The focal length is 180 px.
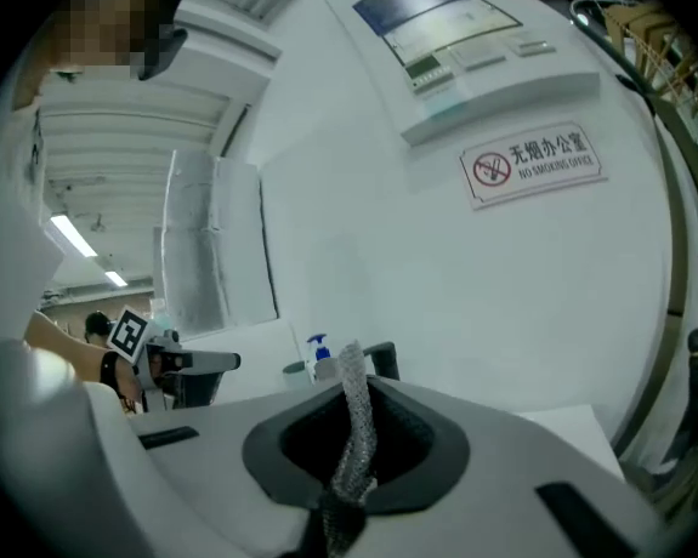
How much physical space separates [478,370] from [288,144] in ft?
2.961

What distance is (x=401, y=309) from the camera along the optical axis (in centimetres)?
36.9

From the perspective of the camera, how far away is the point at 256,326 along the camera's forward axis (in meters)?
0.541

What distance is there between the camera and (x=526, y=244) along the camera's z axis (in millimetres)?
219

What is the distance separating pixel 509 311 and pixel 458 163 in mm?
284

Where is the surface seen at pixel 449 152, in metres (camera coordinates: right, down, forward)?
(0.190, -0.247, 0.282)

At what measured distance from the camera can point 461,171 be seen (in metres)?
0.274

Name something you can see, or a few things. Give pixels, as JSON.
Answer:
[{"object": "cloth", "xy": [361, 425]}]

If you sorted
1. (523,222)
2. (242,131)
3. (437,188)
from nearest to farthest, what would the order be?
(523,222) → (437,188) → (242,131)

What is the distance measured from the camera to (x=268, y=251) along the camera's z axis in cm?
69.8

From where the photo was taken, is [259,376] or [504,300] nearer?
[504,300]

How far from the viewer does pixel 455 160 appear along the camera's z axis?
27.8 cm

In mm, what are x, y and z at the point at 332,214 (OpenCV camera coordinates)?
(-47, -175, 480)

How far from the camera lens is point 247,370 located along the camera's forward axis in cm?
47.1

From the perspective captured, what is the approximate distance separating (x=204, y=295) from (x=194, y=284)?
4.5 centimetres

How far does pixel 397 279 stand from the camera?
37.3 cm

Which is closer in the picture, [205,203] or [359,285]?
[359,285]

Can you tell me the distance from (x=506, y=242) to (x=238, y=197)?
837 millimetres
